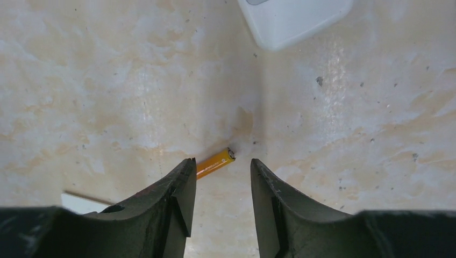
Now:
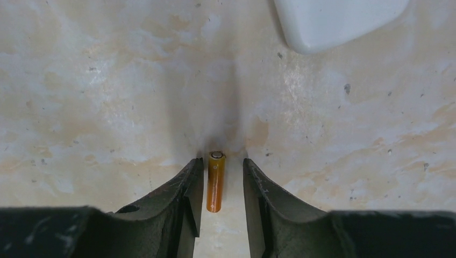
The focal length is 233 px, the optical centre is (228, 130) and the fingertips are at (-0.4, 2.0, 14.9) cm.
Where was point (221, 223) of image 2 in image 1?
[220, 207]
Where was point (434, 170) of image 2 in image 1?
[425, 161]
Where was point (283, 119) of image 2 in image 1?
[264, 110]
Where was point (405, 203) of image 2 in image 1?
[400, 196]
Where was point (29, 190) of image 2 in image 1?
[74, 170]
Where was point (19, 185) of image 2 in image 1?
[67, 165]
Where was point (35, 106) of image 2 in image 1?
[79, 104]
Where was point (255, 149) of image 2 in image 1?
[243, 138]
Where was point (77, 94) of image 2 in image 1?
[105, 94]
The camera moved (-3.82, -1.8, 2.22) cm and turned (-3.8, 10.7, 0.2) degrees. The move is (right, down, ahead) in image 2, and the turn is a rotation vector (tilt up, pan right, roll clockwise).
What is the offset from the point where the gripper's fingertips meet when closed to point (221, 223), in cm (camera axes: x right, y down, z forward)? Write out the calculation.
Match in image 1: (220, 207)
Lens distortion: small
With the camera's turn undone = (220, 207) rotated by (3.8, -10.7, -0.2) degrees = (176, 192)
Shift in x = 176 - 221 = -45 px
Pixels from centre = 176 - 228 = -52 px
Depth = (focal length * move right - pixels from centre * move ahead) / shift = (233 * (-3.82) - (-52) * 2.22) / (-45) = (-890.06 - (-115.44)) / (-45) = -774.62 / (-45) = 17.2 cm
Right of the camera = (x - centre x) * depth / focal length = (221 - 228) * 17.2 / 233 = -0.5 cm
Down from the camera = (y - centre y) * depth / focal length = (223 - 130) * 17.2 / 233 = 6.9 cm
Offset = (right, down, depth) - fingertips = (-0.5, 6.9, 17.2) - (-0.4, 2.0, 14.9) = (-0.1, 4.9, 2.3) cm
Between the fingers? no
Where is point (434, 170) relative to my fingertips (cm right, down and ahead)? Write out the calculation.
Match in image 1: (425, 161)
Lens distortion: small
With the camera's turn undone = (425, 161) rotated by (3.8, -10.7, -0.2) degrees = (359, 142)
Shift in x = 359 - 434 = -75 px
Pixels from centre = 359 - 228 = 131 px
Depth = (focal length * move right - pixels from centre * move ahead) / shift = (233 * (-3.82) - 131 * 2.22) / (-75) = (-890.06 - 290.82) / (-75) = -1180.88 / (-75) = 15.7 cm
Right of the camera: about 14.1 cm
Down from the camera: about 2.7 cm
Offset = (right, down, depth) - fingertips = (14.1, 2.7, 15.7) - (-0.4, 2.0, 14.9) = (14.5, 0.7, 0.8) cm
Between the fingers? no
